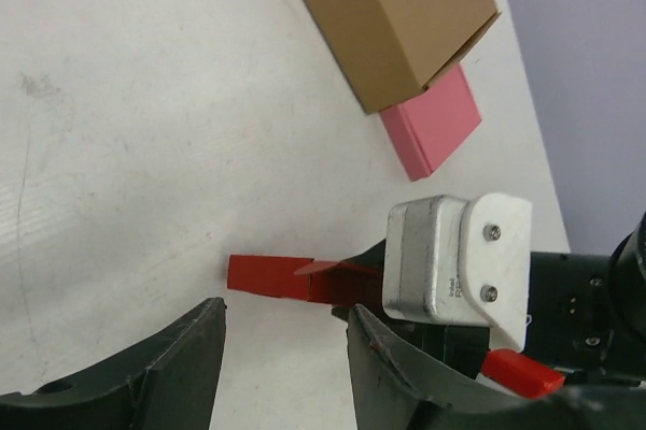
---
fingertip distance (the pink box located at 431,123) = 34.9 cm
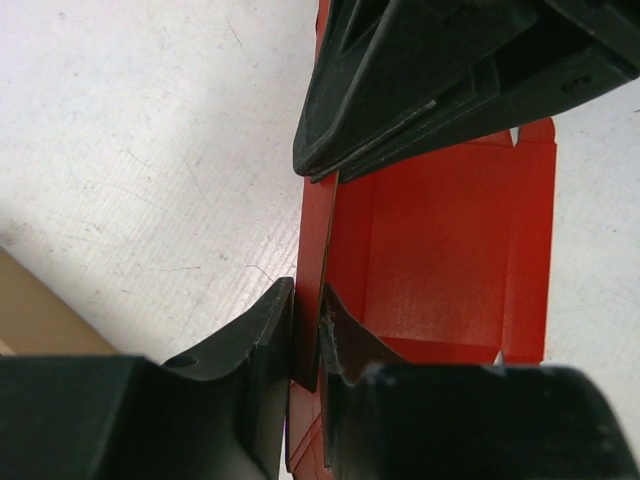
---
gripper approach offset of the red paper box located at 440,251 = 5.6 cm
